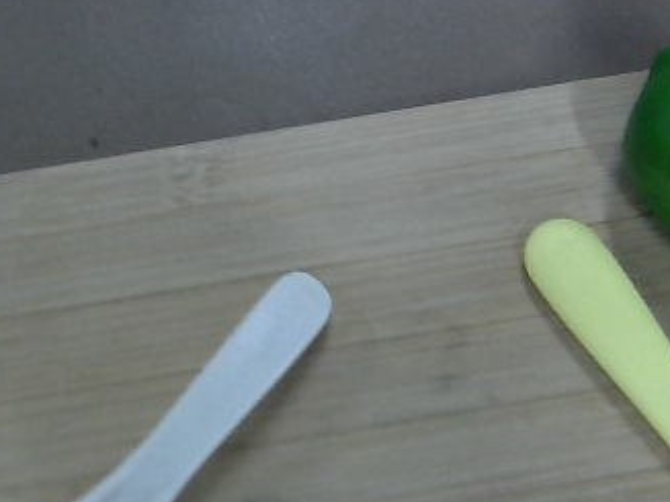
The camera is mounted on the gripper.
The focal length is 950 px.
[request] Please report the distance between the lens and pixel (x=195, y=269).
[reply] Approx. 26.6 centimeters.
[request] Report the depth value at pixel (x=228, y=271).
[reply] Approx. 26.6 centimeters.
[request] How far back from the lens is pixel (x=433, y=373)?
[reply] Approx. 26.5 centimeters.
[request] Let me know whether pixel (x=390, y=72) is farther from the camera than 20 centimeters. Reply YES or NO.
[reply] YES.
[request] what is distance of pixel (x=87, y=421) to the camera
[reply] Approx. 25.9 centimeters.
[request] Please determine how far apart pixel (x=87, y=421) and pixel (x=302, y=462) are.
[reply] Approx. 6.0 centimeters.
